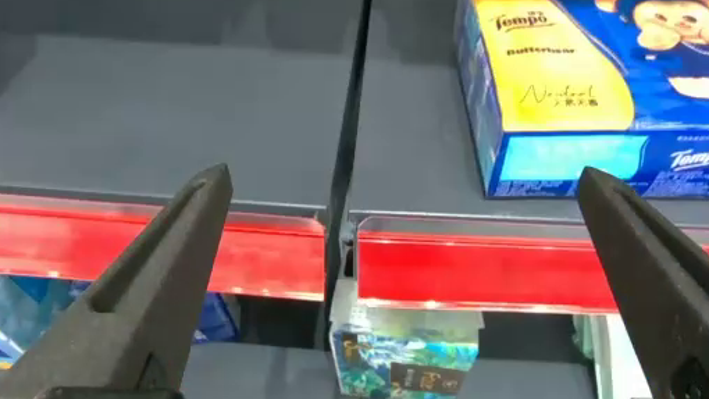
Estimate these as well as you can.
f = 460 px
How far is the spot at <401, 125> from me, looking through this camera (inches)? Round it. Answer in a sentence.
The spot at <401, 125> appears at a camera distance of 10 inches.
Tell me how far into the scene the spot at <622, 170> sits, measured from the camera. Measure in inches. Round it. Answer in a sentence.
The camera sees the spot at <622, 170> at a depth of 8 inches.
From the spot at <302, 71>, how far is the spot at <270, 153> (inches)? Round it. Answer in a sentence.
Between the spot at <302, 71> and the spot at <270, 153>, the distance is 3 inches.
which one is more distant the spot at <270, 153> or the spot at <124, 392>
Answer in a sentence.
Of the spot at <270, 153> and the spot at <124, 392>, the camera is farther from the spot at <270, 153>.
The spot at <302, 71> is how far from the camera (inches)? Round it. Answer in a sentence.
In camera coordinates, the spot at <302, 71> has a depth of 12 inches.
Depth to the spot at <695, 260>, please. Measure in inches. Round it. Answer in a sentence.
The camera is separated from the spot at <695, 260> by 3 inches.
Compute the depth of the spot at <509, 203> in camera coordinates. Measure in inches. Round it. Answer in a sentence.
The range from the camera to the spot at <509, 203> is 9 inches.
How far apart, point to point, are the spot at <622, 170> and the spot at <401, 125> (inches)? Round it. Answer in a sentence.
The direct distance between the spot at <622, 170> and the spot at <401, 125> works out to 5 inches.
